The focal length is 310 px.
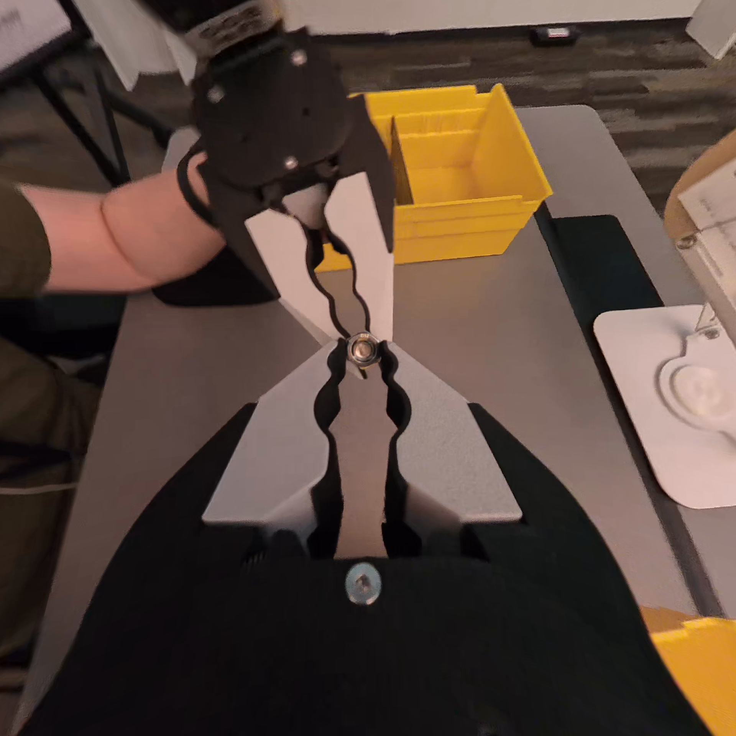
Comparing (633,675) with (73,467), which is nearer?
(633,675)

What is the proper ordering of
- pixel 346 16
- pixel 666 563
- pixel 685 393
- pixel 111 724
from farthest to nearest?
pixel 346 16, pixel 685 393, pixel 666 563, pixel 111 724

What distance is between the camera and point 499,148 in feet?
1.367

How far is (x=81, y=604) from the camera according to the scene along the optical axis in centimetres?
27.8

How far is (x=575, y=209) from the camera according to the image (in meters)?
0.463

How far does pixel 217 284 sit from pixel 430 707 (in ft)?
1.420

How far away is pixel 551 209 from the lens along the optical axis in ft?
1.520

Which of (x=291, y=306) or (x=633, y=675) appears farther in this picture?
(x=291, y=306)

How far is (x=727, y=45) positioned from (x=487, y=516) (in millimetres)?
3599

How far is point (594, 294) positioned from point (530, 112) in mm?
393

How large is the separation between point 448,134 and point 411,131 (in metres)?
0.055

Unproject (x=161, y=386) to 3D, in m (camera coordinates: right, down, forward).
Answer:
(-0.240, 0.022, 0.359)

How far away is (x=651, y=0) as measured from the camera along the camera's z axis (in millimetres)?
2036

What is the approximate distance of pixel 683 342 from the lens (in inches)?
14.59

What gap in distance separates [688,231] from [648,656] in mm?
359

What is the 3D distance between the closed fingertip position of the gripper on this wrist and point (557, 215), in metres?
0.468

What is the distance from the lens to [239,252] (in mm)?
157

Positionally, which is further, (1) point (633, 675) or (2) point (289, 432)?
(2) point (289, 432)

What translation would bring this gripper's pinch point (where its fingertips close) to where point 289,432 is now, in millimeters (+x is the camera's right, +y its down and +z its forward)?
(-20, 31, -69)

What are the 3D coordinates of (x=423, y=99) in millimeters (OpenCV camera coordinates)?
(75, -362, 416)

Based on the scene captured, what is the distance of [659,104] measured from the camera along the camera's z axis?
1.817 meters

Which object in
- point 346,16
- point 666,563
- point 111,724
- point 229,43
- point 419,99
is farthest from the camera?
point 346,16

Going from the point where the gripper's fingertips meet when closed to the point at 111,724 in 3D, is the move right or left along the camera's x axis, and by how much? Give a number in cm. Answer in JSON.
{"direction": "left", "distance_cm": 3.0}

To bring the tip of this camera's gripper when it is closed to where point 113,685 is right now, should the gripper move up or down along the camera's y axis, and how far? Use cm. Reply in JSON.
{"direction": "down", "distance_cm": 5.5}

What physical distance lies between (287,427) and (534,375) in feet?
1.148

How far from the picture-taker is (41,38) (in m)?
0.530

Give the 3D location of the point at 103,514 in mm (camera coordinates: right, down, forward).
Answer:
(-263, 145, 307)
